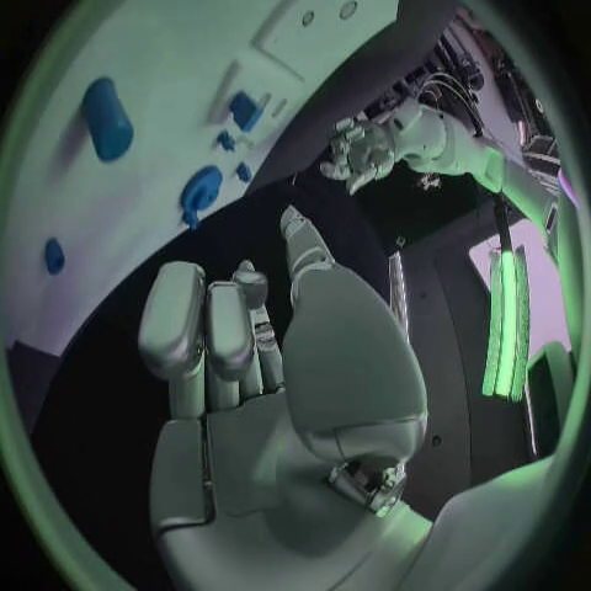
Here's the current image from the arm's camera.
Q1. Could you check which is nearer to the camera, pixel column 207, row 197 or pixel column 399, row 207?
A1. Pixel column 207, row 197

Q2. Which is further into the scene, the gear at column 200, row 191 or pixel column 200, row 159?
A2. The gear at column 200, row 191

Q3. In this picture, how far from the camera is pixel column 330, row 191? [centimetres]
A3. ~154.8 cm

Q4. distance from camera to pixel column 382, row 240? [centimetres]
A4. ~250.7 cm

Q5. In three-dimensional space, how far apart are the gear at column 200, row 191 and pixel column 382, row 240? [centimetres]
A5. ~294.0 cm

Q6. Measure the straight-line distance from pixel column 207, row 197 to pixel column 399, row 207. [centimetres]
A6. ~286.1 cm

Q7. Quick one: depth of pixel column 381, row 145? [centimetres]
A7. ~21.8 cm

